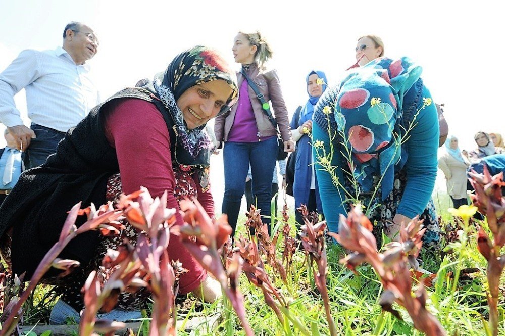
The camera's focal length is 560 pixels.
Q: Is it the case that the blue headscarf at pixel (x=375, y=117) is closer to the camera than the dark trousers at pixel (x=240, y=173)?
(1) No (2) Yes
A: (2) Yes
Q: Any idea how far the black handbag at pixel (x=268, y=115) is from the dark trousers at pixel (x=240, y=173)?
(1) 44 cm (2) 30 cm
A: (1) 44 cm
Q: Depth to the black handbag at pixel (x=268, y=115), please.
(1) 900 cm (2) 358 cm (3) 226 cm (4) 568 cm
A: (2) 358 cm
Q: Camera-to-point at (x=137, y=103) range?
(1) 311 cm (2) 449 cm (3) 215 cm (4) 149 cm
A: (3) 215 cm
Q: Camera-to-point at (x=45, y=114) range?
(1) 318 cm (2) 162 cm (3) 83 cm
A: (1) 318 cm
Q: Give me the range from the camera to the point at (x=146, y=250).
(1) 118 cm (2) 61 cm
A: (1) 118 cm
